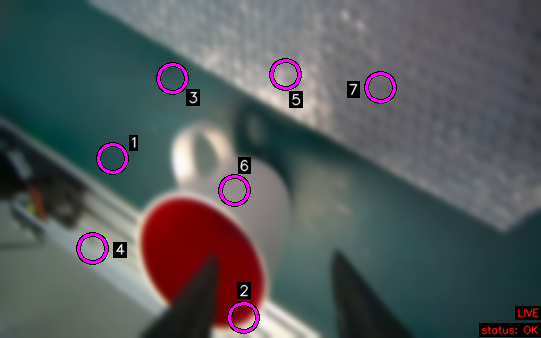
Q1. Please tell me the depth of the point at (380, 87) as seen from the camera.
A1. The camera is 13.2 centimeters from the point at (380, 87).

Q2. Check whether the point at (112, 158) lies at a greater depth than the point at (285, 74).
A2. yes

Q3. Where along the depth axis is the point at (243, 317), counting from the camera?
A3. About 11.3 centimeters from the camera.

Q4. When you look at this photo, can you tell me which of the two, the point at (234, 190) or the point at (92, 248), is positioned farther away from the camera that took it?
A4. The point at (92, 248) is further.

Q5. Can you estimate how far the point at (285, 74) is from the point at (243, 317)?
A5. About 15.4 centimeters apart.

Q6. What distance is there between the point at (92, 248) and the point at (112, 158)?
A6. Looks like 13.9 centimeters.

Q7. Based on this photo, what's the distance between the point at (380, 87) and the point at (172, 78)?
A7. It's about 17.1 centimeters.

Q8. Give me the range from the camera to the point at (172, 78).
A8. 17.1 centimeters.

